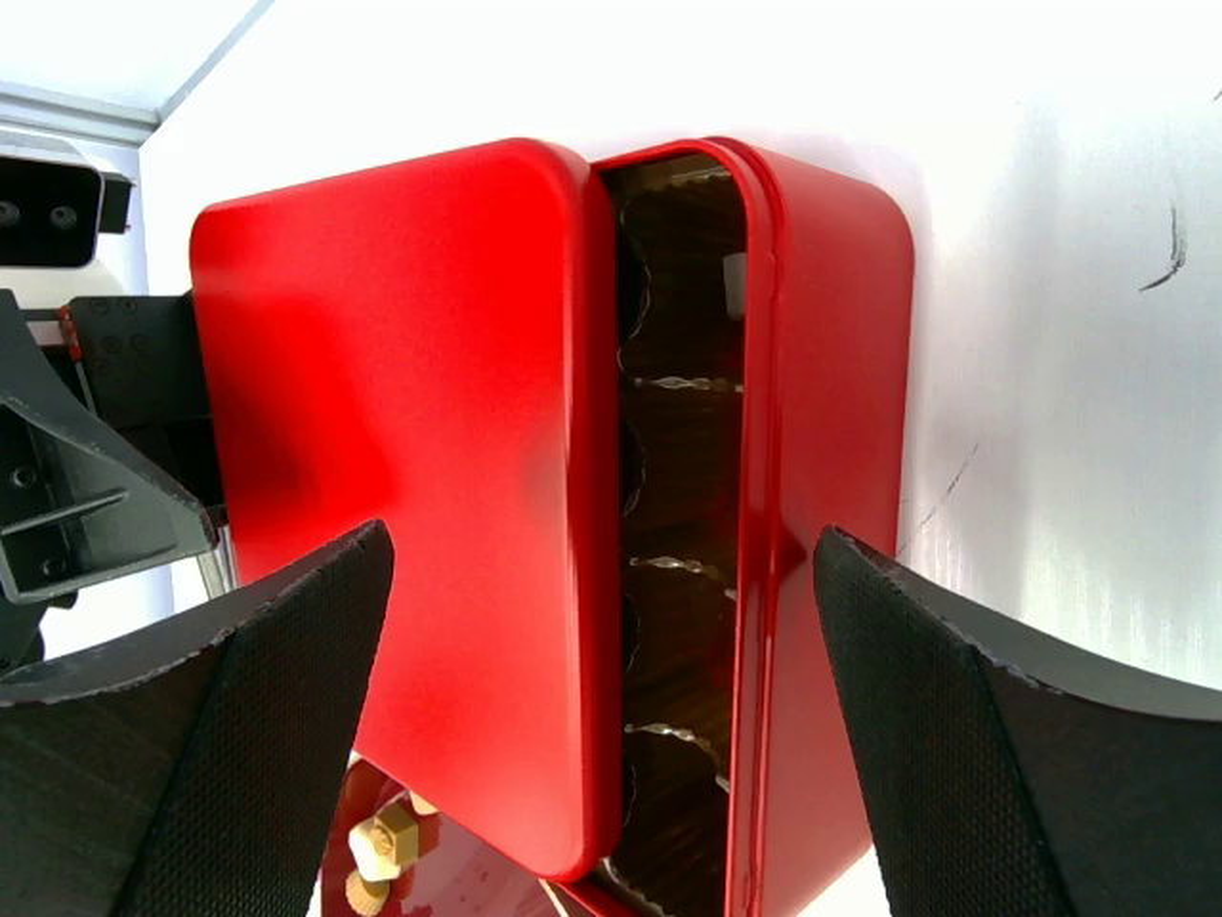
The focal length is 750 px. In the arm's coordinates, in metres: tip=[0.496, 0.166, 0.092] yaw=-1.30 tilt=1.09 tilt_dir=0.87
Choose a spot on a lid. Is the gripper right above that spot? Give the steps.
Lid: pixel (409, 316)
Going straight down, the gripper lands at: (704, 532)
Gap right in the picture ≈ -0.050 m
Gap up in the picture ≈ 0.049 m
Picture right, in the arm's axes = (cos(yaw), sin(yaw)) = (cos(-1.30), sin(-1.30)) = (0.267, -0.964)
Picture up, in the arm's axes = (-sin(yaw), cos(yaw)) = (0.964, 0.267)
Move = gap right × picture right + gap up × picture up = -0.050 × (0.267, -0.964) + 0.049 × (0.964, 0.267) = (0.034, 0.061) m
Target = tip + move = (0.496, 0.166) + (0.034, 0.061) = (0.530, 0.227) m
Distance to move = √(0.034² + 0.061²) = 0.070 m
Lined up (within 0.02 m)? 0.070 ≥ 0.02, so no
